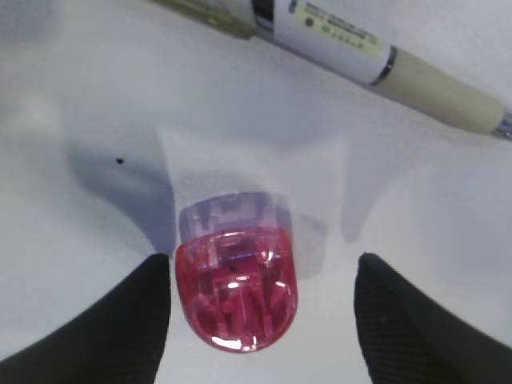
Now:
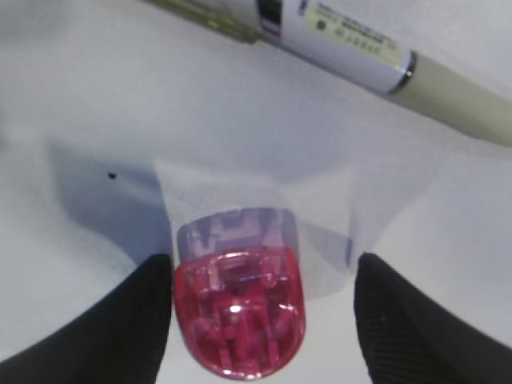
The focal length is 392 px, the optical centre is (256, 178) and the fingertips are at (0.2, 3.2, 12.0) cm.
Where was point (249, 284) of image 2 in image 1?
[246, 262]
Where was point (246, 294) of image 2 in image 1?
[243, 271]
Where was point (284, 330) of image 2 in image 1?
[278, 305]
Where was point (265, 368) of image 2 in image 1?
[259, 341]
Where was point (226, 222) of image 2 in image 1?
[224, 205]
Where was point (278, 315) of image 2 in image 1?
[272, 292]
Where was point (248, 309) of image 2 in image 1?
[244, 285]
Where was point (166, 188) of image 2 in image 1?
[169, 173]
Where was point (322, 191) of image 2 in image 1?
[312, 178]
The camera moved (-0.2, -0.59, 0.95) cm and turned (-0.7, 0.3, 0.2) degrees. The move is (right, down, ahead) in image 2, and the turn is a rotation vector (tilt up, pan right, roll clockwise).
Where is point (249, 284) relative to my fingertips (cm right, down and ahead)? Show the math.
Match in image 1: (246, 262)
Lens distortion: small
With the camera's turn undone = (246, 262) rotated by (0.7, -0.3, -0.2) degrees = (244, 257)
Disparity in y = 257 − 284 = -27 px
Pixels from centre = 257 − 178 = 79 px
Depth = (focal length × move down − pixels from centre × move ahead) ÷ disparity = (392 × (-0.59) − 79 × 0.95) ÷ (-27) = (-231.28 − 75.05) ÷ (-27) = -306.33 ÷ (-27) = 11.3 cm
Right of the camera = (x − centre x) × depth ÷ focal length = (249 − 256) × 11.3 ÷ 392 = -0.2 cm
Down from the camera = (y − centre y) × depth ÷ focal length = (284 − 178) × 11.3 ÷ 392 = 3.1 cm
Offset = (right, down, depth) − fingertips = (-0.2, 3.1, 11.3) − (0.2, 3.2, 12.0) = (-0.4, -0.1, -0.7) cm
Is that point where the fingertips would close? yes
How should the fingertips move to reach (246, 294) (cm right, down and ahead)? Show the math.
Match in image 1: (243, 271)
Lens distortion: small
With the camera's turn undone = (243, 271) rotated by (0.7, -0.3, -0.2) degrees = (241, 266)
Disparity in y = 266 − 294 = -28 px
Pixels from centre = 266 − 178 = 88 px
Depth = (focal length × move down − pixels from centre × move ahead) ÷ disparity = (392 × (-0.59) − 88 × 0.95) ÷ (-28) = (-231.28 − 83.6) ÷ (-28) = -314.88 ÷ (-28) = 11.2 cm
Right of the camera = (x − centre x) × depth ÷ focal length = (246 − 256) × 11.2 ÷ 392 = -0.3 cm
Down from the camera = (y − centre y) × depth ÷ focal length = (294 − 178) × 11.2 ÷ 392 = 3.3 cm
Offset = (right, down, depth) − fingertips = (-0.3, 3.3, 11.2) − (0.2, 3.2, 12.0) = (-0.5, 0.1, -0.8) cm
Is that point where the fingertips would close? yes
